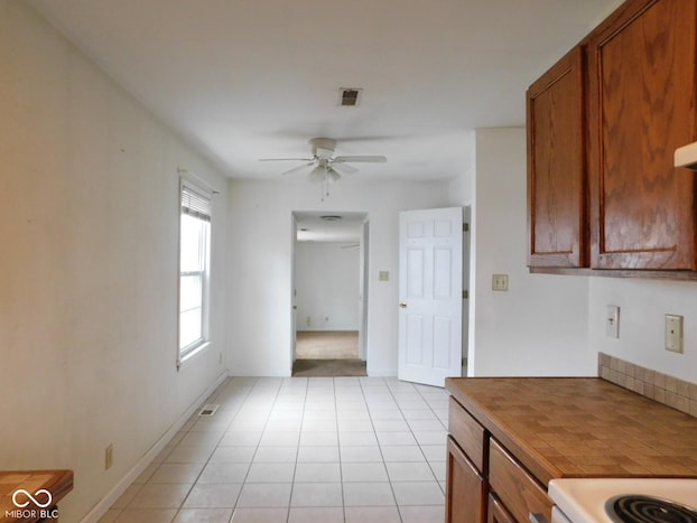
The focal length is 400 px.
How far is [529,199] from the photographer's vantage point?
1.80 metres

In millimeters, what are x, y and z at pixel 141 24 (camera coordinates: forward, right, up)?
(1763, -900, 1034)

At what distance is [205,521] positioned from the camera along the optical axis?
85.3 inches

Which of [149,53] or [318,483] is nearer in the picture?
[149,53]

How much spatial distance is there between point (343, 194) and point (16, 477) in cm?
426

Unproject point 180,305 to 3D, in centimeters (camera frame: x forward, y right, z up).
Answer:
(357, -148, -38)

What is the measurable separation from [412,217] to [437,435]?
2.45m

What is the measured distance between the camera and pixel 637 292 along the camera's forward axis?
157 centimetres

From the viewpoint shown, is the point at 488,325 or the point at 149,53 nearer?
the point at 149,53

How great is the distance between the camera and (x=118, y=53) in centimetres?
201

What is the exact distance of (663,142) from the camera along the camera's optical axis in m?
1.09

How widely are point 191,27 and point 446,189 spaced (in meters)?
3.84

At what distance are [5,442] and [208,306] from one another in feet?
9.17

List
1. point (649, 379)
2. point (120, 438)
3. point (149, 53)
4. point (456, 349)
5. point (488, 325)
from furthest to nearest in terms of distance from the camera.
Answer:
1. point (456, 349)
2. point (488, 325)
3. point (120, 438)
4. point (149, 53)
5. point (649, 379)

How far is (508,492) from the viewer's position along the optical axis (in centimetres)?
119

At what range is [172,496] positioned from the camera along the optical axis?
2.40 m

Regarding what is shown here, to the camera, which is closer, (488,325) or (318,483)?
(318,483)

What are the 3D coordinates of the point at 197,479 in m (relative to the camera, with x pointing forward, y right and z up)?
(2.60, -0.96, -1.40)

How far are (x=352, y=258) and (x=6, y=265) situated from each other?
340 inches

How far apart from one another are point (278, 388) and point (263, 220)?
201cm

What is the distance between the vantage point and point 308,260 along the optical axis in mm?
9912

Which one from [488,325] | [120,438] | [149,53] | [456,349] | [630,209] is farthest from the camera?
[456,349]

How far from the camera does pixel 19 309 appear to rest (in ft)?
5.19
